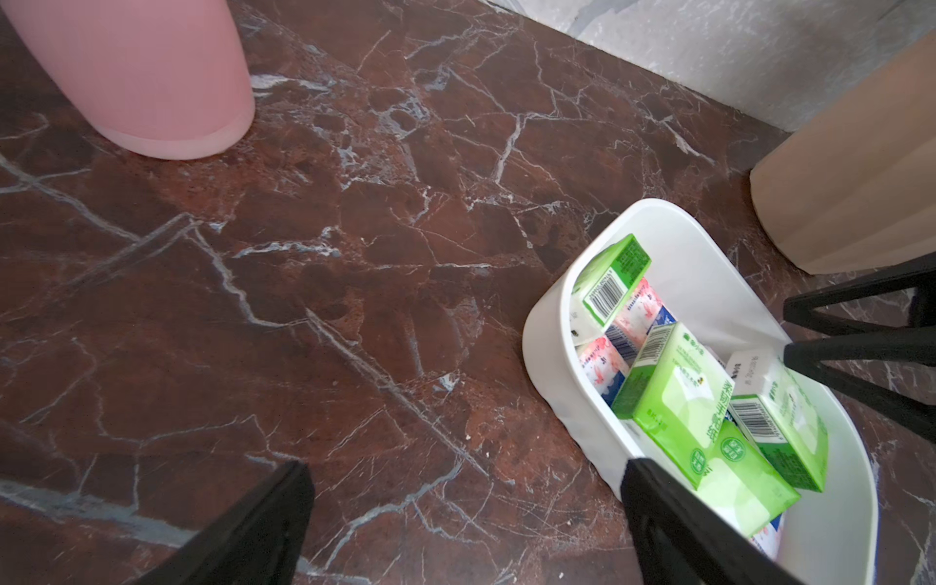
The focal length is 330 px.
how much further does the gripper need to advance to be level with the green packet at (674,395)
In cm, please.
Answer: About 7.9 cm, forward only.
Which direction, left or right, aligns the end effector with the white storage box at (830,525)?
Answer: Pretty sure it's right.
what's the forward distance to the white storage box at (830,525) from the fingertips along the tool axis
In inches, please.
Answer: Approximately 2.6 in.
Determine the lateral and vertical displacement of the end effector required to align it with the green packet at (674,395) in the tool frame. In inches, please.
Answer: Shift 4.7 in right and 1.8 in down.
